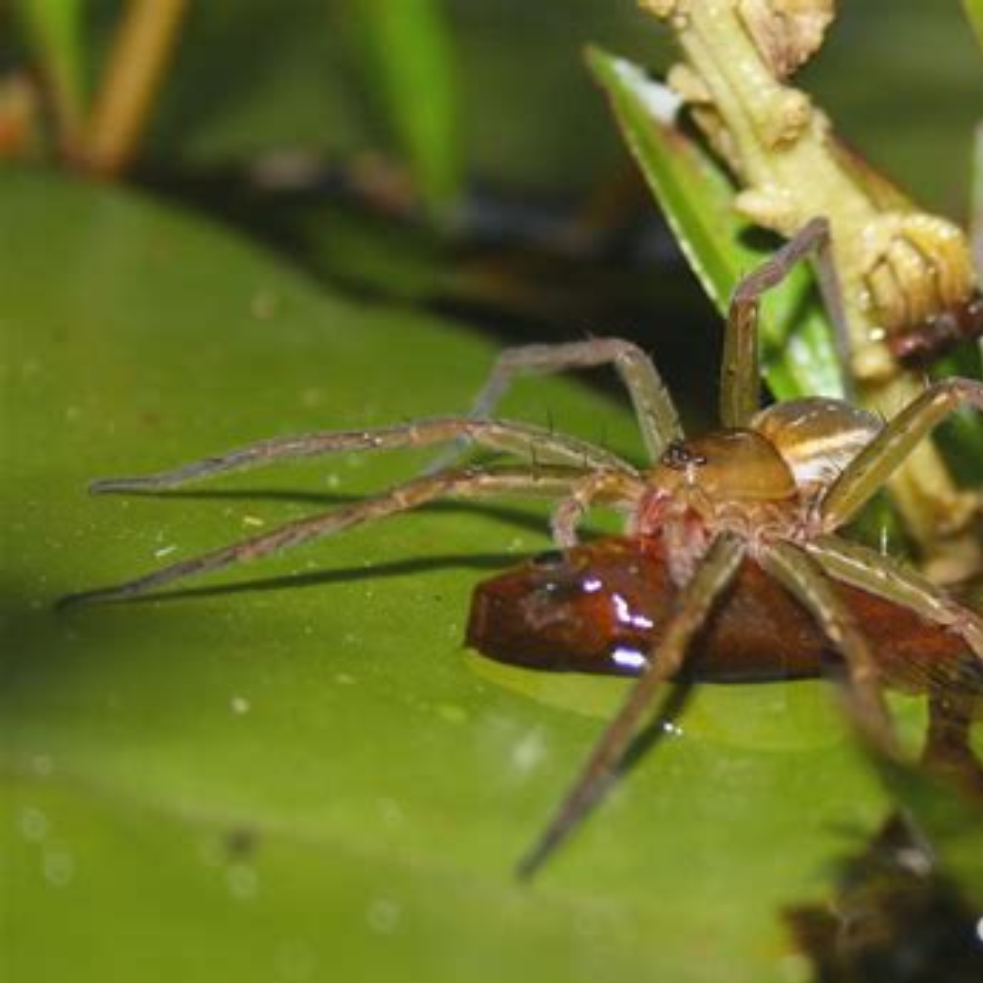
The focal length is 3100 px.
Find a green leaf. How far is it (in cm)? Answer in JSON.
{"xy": [716, 229], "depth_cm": 17.7}
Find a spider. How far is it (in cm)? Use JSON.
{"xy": [719, 519], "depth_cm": 16.5}
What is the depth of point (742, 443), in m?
0.17
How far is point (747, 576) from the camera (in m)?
0.16
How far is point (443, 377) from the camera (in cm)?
19.3
